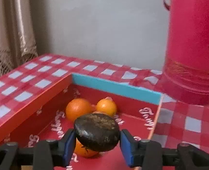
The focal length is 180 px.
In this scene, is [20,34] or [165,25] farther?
[20,34]

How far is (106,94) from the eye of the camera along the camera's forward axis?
0.31 m

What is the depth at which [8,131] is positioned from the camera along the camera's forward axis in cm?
20.9

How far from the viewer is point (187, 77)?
1.040 ft

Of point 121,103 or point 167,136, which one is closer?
point 167,136

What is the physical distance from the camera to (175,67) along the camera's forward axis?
334 mm

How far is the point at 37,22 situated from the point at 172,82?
1.725 feet

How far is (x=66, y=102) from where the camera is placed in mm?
323

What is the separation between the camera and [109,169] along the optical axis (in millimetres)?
212

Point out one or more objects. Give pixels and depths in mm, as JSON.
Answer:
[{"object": "dark brown round fruit", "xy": [96, 131], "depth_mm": 120}, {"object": "red cardboard box", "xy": [117, 89], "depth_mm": 297}, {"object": "tall red thermos", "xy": [199, 22], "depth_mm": 262}]

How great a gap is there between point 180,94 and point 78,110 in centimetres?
20.2

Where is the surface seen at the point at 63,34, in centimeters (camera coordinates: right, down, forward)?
(-14.0, -17.5, 59.2)

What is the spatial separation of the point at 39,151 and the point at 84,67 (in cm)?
41.4

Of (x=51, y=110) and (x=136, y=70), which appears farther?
(x=136, y=70)

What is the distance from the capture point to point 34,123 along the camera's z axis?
0.26 metres

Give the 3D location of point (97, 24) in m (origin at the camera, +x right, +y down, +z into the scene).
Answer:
(-0.021, -0.181, 0.524)

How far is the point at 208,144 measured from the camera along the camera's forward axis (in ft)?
0.79

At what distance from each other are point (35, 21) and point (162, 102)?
54.4cm
